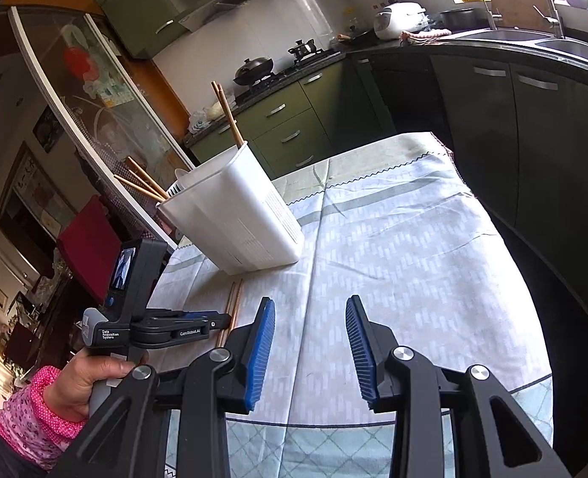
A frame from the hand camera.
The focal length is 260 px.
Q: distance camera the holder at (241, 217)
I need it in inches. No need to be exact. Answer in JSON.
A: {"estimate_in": 12}
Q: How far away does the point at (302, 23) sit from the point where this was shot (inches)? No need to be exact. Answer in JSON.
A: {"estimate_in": 65}
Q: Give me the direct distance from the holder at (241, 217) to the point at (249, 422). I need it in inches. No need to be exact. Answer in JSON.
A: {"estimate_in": 9}
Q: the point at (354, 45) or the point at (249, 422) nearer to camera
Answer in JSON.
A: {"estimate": "point at (249, 422)"}
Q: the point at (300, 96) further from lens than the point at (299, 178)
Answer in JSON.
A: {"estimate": true}
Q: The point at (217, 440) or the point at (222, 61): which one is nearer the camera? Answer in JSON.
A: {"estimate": "point at (217, 440)"}
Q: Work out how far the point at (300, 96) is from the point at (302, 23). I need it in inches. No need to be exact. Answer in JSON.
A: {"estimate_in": 34}
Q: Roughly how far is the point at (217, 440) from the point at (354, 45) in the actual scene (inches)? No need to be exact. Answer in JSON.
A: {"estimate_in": 81}
